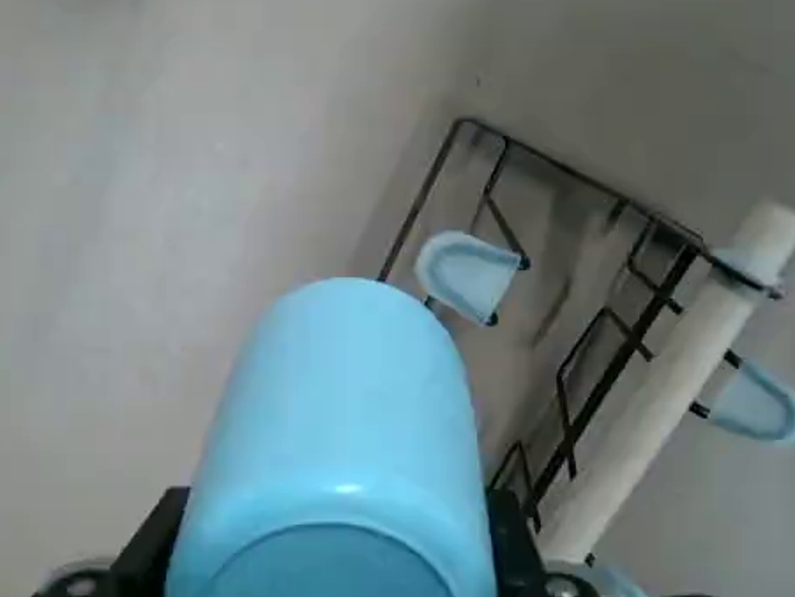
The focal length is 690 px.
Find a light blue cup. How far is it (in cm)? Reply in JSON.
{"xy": [333, 583], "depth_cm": 10.8}
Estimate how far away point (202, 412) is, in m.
0.365
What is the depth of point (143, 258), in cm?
34.3
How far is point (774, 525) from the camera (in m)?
0.380
